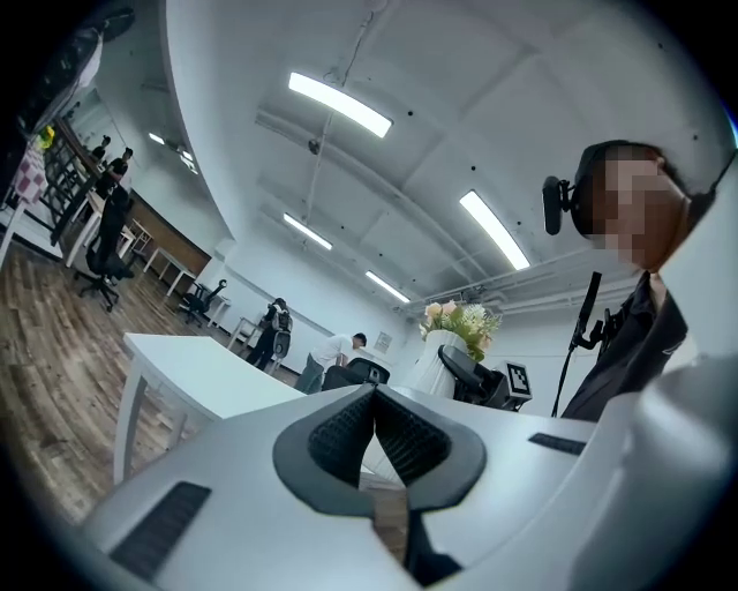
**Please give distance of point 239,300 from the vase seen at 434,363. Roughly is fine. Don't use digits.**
five hundred nine centimetres

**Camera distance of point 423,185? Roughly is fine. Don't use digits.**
two hundred thirty-seven centimetres

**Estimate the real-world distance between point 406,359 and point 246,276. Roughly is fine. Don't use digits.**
five hundred seven centimetres

